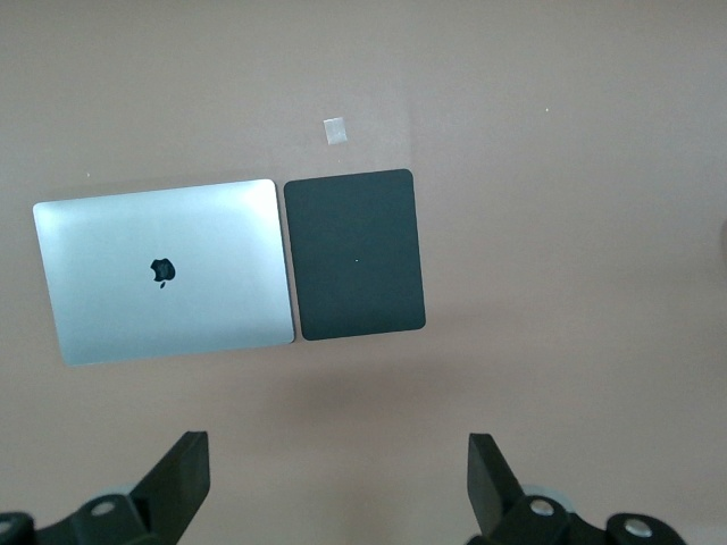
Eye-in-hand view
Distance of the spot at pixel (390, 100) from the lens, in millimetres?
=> I'd estimate 542 mm.
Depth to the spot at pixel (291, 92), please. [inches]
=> That's 21.2 in.
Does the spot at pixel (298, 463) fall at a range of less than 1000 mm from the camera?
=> yes
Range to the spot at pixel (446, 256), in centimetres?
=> Close to 57.0 cm.
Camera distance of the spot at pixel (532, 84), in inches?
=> Somewhere near 21.4 in.
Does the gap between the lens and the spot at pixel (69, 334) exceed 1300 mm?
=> no
